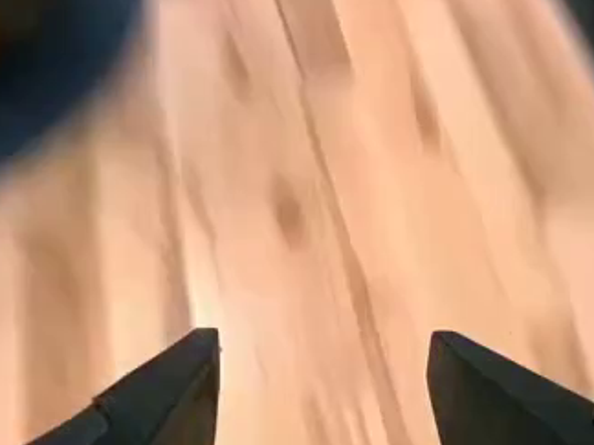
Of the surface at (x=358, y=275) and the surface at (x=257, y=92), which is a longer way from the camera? The surface at (x=257, y=92)
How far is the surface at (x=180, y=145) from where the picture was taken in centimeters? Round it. About 37 centimetres
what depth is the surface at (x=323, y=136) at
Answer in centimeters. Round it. About 39 centimetres
